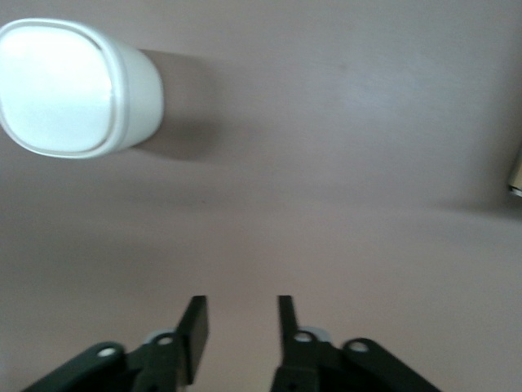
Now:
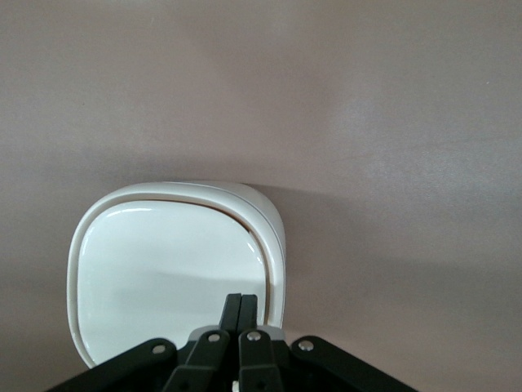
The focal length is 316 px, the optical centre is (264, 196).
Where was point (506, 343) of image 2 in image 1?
[321, 159]
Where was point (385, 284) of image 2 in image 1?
[239, 119]
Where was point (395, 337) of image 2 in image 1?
[249, 159]
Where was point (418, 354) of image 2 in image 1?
[264, 170]
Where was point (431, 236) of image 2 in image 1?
[268, 82]
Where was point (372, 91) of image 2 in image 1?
out of view
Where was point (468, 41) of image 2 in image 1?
out of view
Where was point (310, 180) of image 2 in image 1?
[181, 41]
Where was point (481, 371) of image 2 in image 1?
[306, 180]
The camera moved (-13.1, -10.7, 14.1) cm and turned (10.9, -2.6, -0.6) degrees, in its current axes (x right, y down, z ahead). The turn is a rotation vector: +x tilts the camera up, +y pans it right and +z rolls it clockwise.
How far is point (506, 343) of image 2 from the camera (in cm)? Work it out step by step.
Same point in image 1: (321, 159)
Lens distortion: small
Corrected for the turn = (321, 159) rotated by (-10.9, 2.6, 0.6) degrees = (336, 220)
Parallax in x = 336 − 506 = -170 px
Pixels from centre = 336 − 264 = 72 px
Depth = (focal length × move right − pixels from centre × move ahead) ÷ parallax = (316 × (-13.1) − 72 × 14.1) ÷ (-170) = (-4139.6 − 1015.2) ÷ (-170) = -5154.8 ÷ (-170) = 30.3 cm
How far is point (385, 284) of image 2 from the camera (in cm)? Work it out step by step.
Same point in image 1: (239, 119)
Lens distortion: small
Corrected for the turn = (239, 119) rotated by (-10.9, 2.6, 0.6) degrees = (254, 181)
Parallax in x = 254 − 385 = -131 px
Pixels from centre = 254 − 264 = -10 px
Depth = (focal length × move right − pixels from centre × move ahead) ÷ parallax = (316 × (-13.1) − (-10) × 14.1) ÷ (-131) = (-4139.6 − (-141)) ÷ (-131) = -3998.6 ÷ (-131) = 30.5 cm
